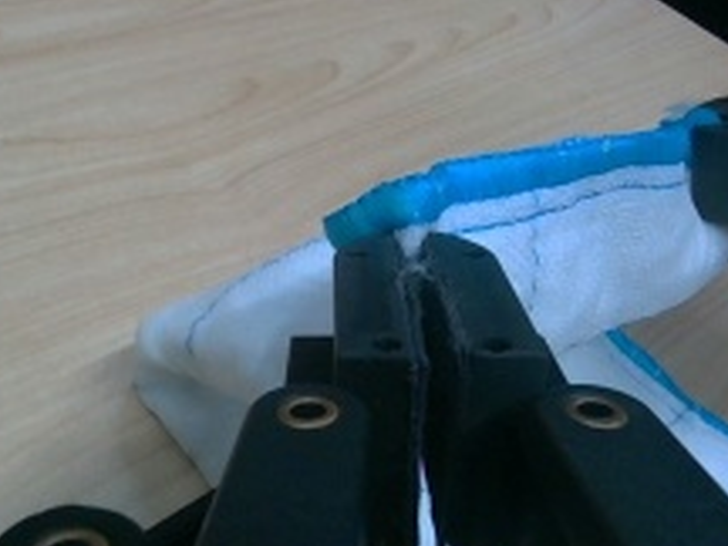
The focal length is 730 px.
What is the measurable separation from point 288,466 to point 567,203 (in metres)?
0.088

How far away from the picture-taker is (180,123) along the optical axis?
25.6cm

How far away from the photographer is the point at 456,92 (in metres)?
0.323

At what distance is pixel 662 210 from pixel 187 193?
142mm

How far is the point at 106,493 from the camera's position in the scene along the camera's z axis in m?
0.162

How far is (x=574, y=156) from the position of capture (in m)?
0.134

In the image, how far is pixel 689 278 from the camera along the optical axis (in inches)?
6.49

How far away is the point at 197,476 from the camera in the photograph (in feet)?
0.558

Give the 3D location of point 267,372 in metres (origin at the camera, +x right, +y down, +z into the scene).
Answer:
(-0.018, 0.018, 0.133)

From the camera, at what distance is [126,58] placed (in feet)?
0.896

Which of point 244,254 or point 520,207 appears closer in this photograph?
point 520,207

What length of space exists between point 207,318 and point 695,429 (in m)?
0.150

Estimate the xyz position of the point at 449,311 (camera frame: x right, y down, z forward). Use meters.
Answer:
(0.010, 0.004, 0.083)

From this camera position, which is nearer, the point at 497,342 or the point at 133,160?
the point at 497,342

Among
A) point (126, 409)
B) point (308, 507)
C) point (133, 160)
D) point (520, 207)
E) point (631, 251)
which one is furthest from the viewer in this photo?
point (133, 160)

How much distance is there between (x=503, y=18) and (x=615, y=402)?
350mm

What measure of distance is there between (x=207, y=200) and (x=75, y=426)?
0.291 ft

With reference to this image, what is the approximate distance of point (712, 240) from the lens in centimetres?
16.8

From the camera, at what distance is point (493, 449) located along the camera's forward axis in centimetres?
7.7

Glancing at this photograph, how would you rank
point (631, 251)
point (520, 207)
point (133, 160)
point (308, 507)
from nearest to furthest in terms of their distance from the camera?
point (308, 507)
point (520, 207)
point (631, 251)
point (133, 160)

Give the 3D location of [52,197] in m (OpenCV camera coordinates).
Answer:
(-0.094, -0.023, 0.216)

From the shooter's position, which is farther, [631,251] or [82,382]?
[82,382]

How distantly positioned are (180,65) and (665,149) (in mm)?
189
